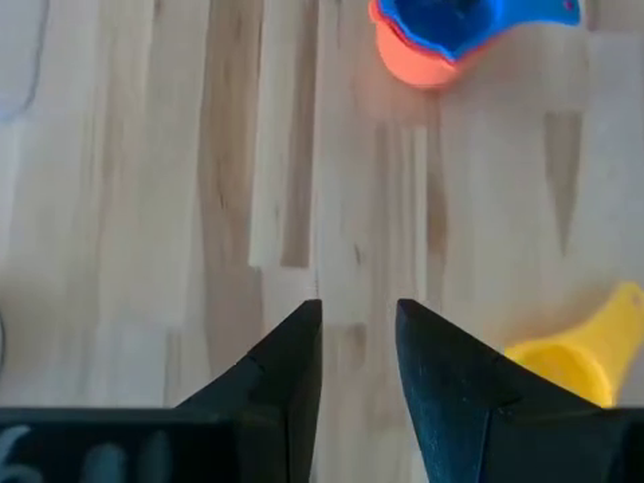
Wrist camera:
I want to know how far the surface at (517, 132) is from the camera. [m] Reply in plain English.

Roughly 0.343 m.

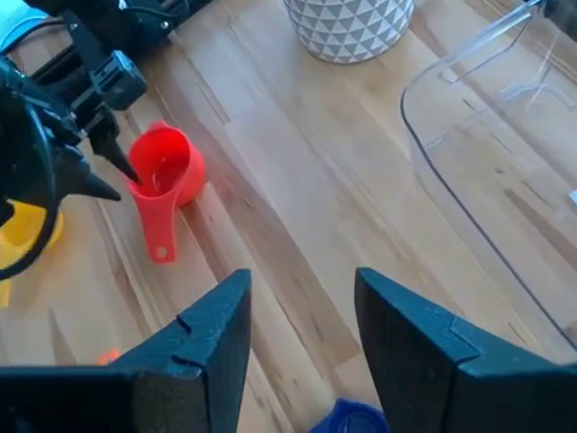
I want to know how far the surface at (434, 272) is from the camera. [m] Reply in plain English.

Roughly 0.347 m.

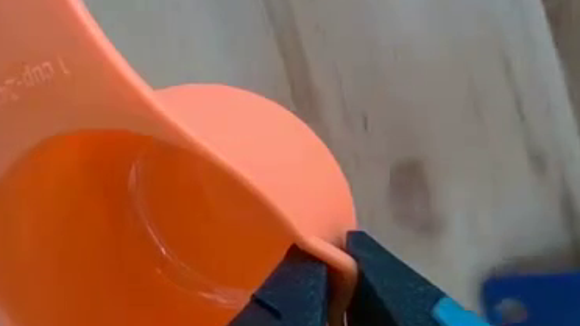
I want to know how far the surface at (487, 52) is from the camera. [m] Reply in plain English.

Roughly 0.189 m.

